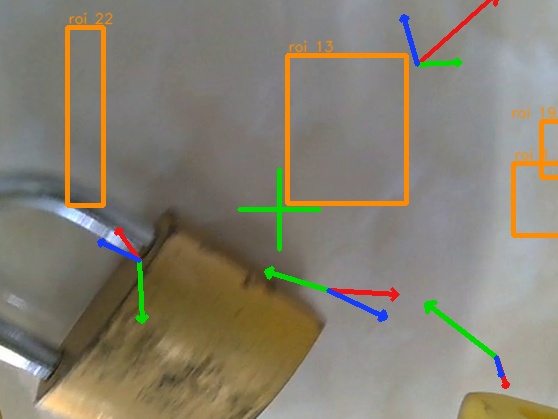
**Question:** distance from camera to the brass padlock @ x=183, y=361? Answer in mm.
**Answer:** 92 millimeters.

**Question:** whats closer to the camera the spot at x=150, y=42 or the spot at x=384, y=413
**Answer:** Looks like the spot at x=150, y=42.

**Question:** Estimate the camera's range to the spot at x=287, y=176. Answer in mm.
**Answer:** 103 millimeters.

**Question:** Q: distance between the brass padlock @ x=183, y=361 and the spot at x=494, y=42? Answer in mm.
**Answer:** About 87 millimeters, straight-line.

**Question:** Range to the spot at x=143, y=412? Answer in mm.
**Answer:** Roughly 93 millimeters.

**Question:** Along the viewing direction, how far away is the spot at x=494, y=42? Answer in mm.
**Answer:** Close to 103 millimeters.

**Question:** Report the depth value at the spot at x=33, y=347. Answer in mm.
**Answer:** 96 millimeters, roughly.

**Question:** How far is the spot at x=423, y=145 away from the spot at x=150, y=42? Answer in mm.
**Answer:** The distance is about 59 millimeters.

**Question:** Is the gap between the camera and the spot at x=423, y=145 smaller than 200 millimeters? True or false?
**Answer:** true

